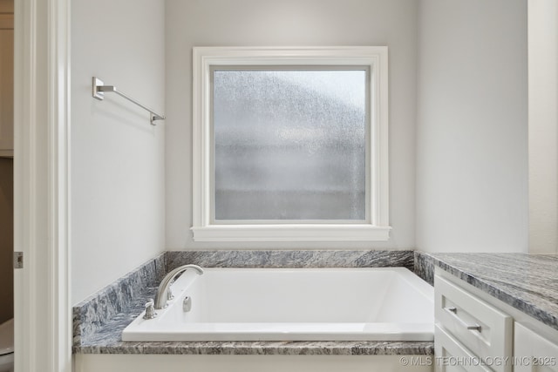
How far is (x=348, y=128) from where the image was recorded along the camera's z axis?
2471 millimetres

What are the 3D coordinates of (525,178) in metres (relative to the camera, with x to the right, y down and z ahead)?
(0.88, -0.03, 1.29)

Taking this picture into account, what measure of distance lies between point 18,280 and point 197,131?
137 cm

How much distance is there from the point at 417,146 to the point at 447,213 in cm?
56

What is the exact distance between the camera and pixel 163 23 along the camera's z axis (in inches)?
90.1

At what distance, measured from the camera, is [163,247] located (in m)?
2.30

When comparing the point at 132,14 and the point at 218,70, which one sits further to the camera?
the point at 218,70

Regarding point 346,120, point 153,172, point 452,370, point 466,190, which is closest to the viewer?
point 452,370

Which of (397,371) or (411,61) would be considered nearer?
(397,371)

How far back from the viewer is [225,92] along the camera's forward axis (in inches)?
97.1

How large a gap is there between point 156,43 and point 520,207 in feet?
6.68

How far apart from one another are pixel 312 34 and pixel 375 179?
3.30 feet

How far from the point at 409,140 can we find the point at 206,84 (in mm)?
1359

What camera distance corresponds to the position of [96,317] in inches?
54.0

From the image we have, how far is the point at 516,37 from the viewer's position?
1.34 meters

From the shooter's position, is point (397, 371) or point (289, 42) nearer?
point (397, 371)

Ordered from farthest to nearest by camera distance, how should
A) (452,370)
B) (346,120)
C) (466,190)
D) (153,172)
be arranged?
(346,120), (153,172), (466,190), (452,370)

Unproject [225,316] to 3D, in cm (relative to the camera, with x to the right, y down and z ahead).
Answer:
(-32, 79, 218)

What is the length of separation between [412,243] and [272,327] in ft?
4.43

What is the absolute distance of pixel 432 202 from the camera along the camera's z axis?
2.08 meters

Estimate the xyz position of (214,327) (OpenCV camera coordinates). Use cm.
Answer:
(-24, 53, 135)

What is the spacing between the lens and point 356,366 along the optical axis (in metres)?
1.26

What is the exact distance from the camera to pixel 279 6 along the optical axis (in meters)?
2.29
